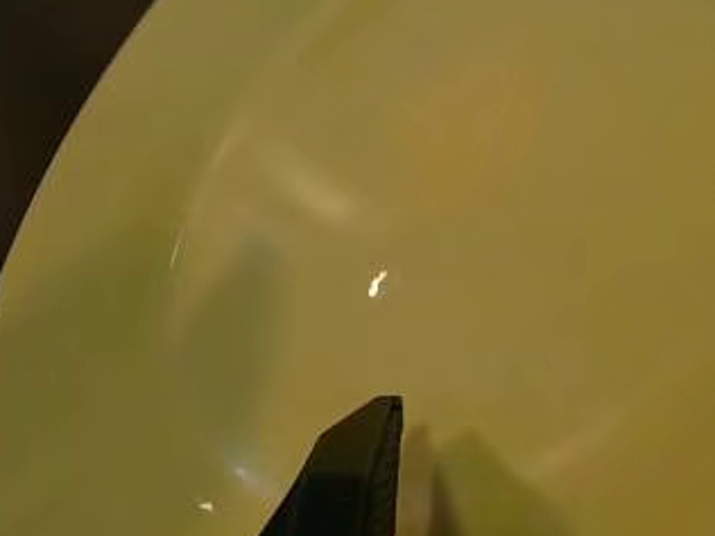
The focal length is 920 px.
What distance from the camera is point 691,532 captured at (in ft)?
0.293

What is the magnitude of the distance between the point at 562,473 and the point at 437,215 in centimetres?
5.4

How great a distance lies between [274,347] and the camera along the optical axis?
156 mm

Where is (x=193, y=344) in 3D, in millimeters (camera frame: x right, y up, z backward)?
(-29, -14, -166)

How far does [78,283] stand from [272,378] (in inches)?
1.96

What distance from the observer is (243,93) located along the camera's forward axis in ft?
0.645

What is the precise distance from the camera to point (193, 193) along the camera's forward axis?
0.190 metres

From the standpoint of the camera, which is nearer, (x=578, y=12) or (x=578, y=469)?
(x=578, y=469)

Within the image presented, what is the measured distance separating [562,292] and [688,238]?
1.9 centimetres

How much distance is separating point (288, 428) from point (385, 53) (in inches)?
3.02

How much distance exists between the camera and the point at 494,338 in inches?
4.99

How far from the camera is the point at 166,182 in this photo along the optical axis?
0.631 ft

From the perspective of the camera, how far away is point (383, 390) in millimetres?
136

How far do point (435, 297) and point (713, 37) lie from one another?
0.054 meters

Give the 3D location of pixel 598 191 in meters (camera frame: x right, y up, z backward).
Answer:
(0.034, 0.011, -0.127)

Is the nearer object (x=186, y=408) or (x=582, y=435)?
(x=582, y=435)

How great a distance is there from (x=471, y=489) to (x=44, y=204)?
0.374 feet

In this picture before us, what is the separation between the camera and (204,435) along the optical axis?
15.2 cm

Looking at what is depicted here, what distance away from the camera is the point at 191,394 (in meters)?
0.158

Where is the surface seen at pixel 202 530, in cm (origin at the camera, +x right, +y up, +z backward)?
(-2.3, -4.0, -13.9)
